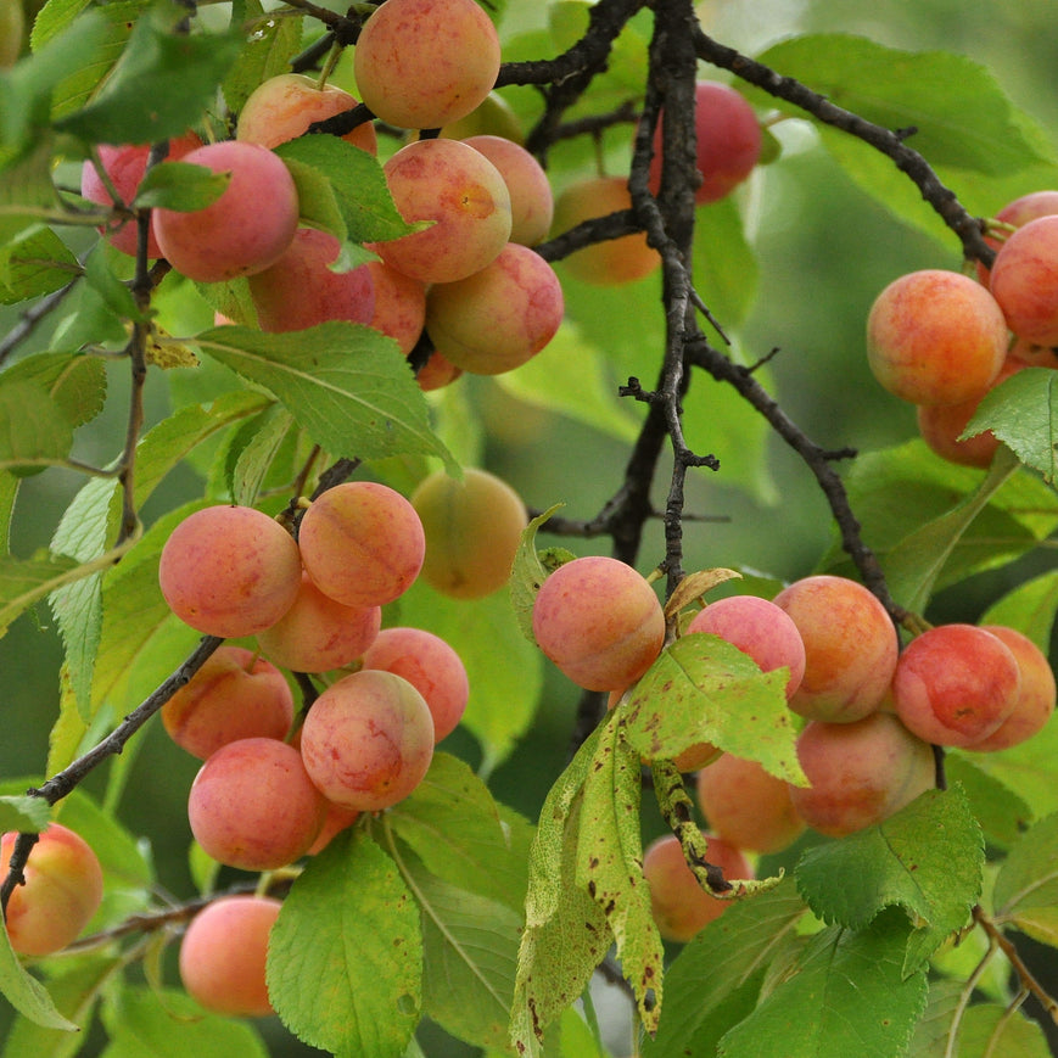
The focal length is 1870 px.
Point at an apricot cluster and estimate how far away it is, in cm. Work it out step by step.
Pixel: (826, 695)
Edge pixels: (541, 648), (1045, 721)
Size in pixels = √((1045 - 541)² + (721 - 648)²) = 509 px
Actual size ≈ 11.2 cm
Depth = focal length · actual size / size in pixels = 1870 · 11.2 / 509 = 41.1 cm
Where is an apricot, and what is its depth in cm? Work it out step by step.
Pixel: (860, 772)
Edge pixels: (790, 799), (929, 745)
Size in pixels = √((929 - 790)² + (799 - 745)²) = 149 px
Actual size ≈ 3.3 cm
Depth = focal length · actual size / size in pixels = 1870 · 3.3 / 149 = 41.4 cm
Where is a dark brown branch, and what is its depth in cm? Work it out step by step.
Pixel: (860, 132)
Edge pixels: (697, 27), (994, 251)
Size in pixels = √((994 - 697)² + (251 - 27)²) = 372 px
Actual size ≈ 9.1 cm
Depth = focal length · actual size / size in pixels = 1870 · 9.1 / 372 = 45.7 cm
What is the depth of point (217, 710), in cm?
41.1
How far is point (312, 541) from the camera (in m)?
0.378
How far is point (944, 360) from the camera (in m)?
0.422
